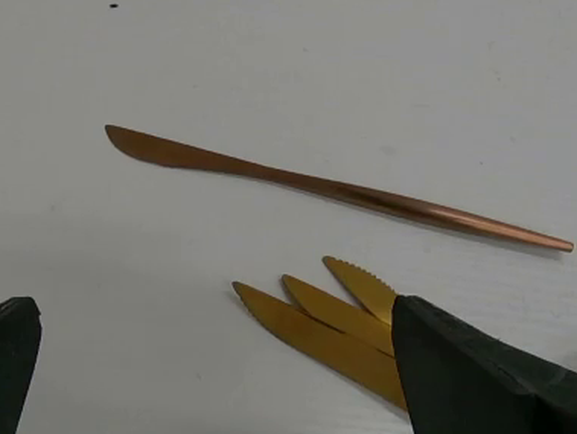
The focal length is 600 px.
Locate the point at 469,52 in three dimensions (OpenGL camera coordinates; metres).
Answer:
(0.095, 0.087, -0.328)

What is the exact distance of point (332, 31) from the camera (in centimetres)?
33.1

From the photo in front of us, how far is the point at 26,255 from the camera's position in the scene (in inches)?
9.33

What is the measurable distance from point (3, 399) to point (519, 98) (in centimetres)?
27.8

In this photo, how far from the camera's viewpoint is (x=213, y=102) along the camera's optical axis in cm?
29.4

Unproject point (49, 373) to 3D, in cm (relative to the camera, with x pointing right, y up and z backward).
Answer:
(-8.8, -5.8, -21.0)

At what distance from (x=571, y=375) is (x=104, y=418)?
160 mm

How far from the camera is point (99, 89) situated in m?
0.294

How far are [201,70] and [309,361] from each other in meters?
0.162

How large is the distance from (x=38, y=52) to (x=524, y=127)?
0.249 metres

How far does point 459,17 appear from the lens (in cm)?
34.5

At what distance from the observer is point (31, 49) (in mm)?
307

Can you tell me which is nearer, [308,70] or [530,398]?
[530,398]

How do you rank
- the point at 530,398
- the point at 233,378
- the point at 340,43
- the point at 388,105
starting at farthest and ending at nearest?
the point at 340,43 → the point at 388,105 → the point at 233,378 → the point at 530,398

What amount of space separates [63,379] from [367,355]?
112 millimetres

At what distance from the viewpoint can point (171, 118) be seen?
0.939 feet

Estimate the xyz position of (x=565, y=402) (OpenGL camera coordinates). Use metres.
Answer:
(0.037, -0.025, -0.081)

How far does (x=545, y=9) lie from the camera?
0.354 meters

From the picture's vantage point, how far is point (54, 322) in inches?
8.73

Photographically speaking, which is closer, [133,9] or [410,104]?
[410,104]

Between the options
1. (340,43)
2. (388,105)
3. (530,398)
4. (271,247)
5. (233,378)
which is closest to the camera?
(530,398)

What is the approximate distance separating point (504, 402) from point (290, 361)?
0.449 ft

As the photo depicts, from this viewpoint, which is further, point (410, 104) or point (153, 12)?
point (153, 12)
